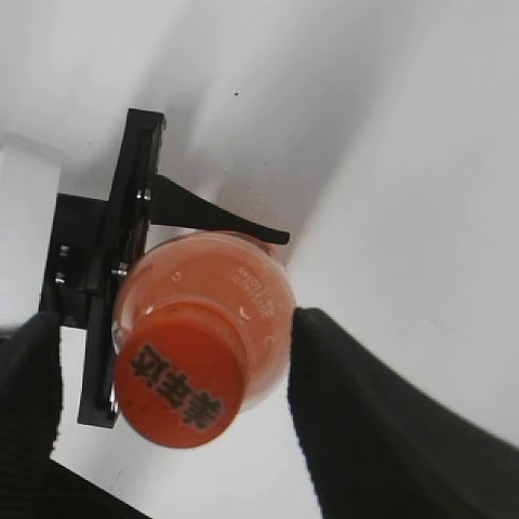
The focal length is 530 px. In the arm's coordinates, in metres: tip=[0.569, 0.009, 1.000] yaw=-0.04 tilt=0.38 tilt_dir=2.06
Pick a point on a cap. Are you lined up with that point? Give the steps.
Cap: at (182, 395)
Going straight down, the gripper lands at: (177, 350)
Gap right in the picture ≈ 0.002 m
Gap up in the picture ≈ -0.007 m
Picture right, in the arm's axes = (cos(yaw), sin(yaw)) = (cos(-0.04), sin(-0.04)) = (0.999, -0.040)
Picture up, in the arm's axes = (-sin(yaw), cos(yaw)) = (0.040, 0.999)
Move = gap right * picture right + gap up * picture up = 0.002 * (0.999, -0.040) + (-0.007) * (0.040, 0.999) = (0.002, -0.007) m
Target = tip + move = (0.569, 0.009) + (0.002, -0.007) = (0.571, 0.002) m
Length of the move = sqrt(0.002^2 + (-0.007)^2) = 0.007 m
Lined up (within 0.02 m)? 0.007 < 0.02, so yes
